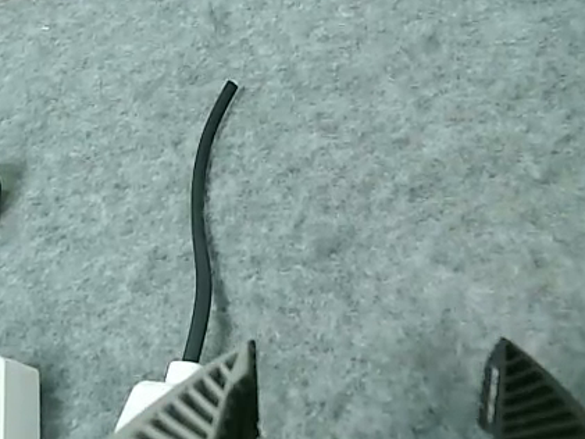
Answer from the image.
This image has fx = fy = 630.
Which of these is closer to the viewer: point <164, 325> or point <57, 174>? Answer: Point <164, 325>.
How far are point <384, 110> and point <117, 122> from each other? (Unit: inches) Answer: About 5.1 in.
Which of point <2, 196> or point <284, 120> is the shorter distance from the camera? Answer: Point <284, 120>.
